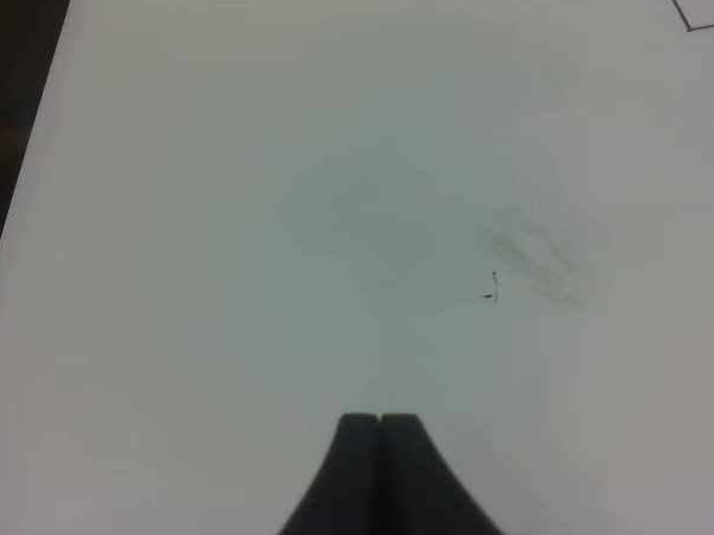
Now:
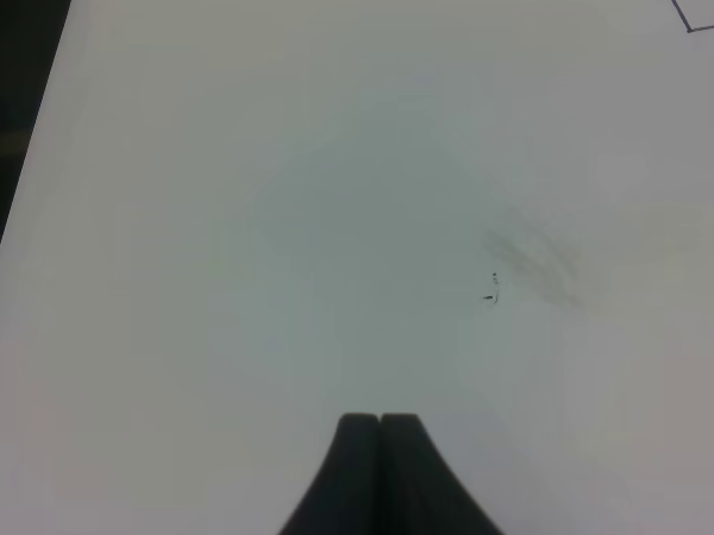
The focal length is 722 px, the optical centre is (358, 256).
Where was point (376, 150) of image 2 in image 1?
[376, 149]
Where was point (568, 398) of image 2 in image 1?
[567, 398]
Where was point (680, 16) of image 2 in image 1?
[679, 14]
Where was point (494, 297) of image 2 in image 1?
[494, 296]
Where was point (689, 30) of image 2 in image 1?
[689, 29]
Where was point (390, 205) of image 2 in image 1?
[390, 204]
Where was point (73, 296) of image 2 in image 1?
[72, 295]
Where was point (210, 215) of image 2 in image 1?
[209, 214]
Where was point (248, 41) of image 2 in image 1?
[247, 39]
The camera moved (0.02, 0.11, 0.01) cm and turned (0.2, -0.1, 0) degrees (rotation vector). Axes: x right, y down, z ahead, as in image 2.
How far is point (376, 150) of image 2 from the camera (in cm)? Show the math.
Same point in image 1: (376, 149)
Lens distortion: small
With the camera's turn undone = (376, 149) rotated by (-0.2, 0.1, 0) degrees = (377, 152)
Parallax in y = 152 − 150 = 2 px, too small to triangulate
Depth by eye ≈ 44.9 cm
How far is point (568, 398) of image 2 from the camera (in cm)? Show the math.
Same point in image 1: (567, 398)
Lens distortion: small
With the camera's turn undone = (567, 398) rotated by (-0.2, 0.1, 0) degrees = (569, 401)
Parallax in y = 401 − 398 = 3 px, too small to triangulate
Depth by eye ≈ 34.6 cm
